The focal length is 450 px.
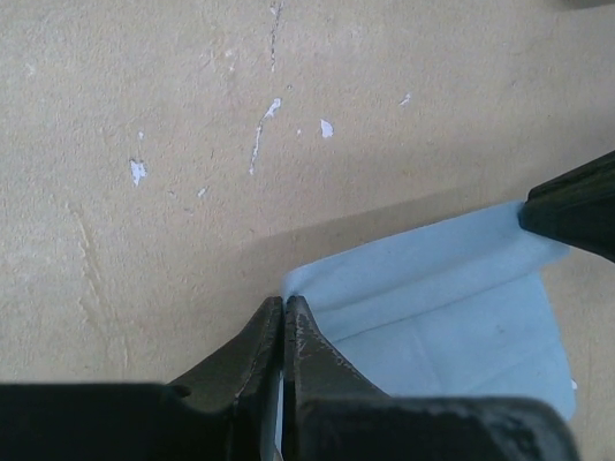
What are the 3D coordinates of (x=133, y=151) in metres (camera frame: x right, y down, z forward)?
(-0.061, -0.027, 0.155)

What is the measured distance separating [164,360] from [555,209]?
0.480ft

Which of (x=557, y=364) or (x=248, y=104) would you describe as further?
(x=557, y=364)

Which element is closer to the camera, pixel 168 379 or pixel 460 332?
pixel 168 379

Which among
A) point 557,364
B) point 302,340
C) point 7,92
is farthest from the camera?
point 557,364

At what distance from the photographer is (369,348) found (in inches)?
6.95

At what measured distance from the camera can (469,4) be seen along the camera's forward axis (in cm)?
19.1

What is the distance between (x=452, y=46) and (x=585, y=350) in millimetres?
154

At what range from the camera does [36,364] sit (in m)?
0.147

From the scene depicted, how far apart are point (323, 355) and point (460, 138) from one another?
0.427 ft

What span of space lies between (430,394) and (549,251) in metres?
0.077

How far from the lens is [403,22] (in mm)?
183

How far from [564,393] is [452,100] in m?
0.144

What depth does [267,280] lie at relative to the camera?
168 millimetres

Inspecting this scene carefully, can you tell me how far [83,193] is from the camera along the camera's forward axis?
15.1 cm

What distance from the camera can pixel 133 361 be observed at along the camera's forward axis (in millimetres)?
156

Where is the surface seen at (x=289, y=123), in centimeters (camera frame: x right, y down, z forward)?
(-0.7, -4.0, 17.0)

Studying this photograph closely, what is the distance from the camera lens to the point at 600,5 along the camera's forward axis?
8.29 inches

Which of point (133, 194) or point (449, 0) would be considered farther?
point (449, 0)

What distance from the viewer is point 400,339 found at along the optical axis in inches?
7.08

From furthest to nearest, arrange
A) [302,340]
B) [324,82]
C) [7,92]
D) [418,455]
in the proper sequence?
1. [324,82]
2. [7,92]
3. [302,340]
4. [418,455]

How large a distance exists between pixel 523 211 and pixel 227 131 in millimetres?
114

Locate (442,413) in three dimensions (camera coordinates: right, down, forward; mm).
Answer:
(10, 14, 33)
